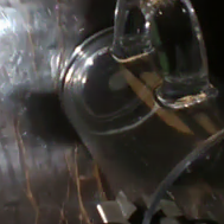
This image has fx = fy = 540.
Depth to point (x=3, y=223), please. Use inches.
13.9 in or so.
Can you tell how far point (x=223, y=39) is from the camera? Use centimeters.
That's 35.2 cm.
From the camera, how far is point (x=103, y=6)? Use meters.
About 0.334 m.
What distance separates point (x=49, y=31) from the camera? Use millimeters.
Roughly 331 mm.
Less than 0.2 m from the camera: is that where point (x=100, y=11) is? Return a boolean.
False
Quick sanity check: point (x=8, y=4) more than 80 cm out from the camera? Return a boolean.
False
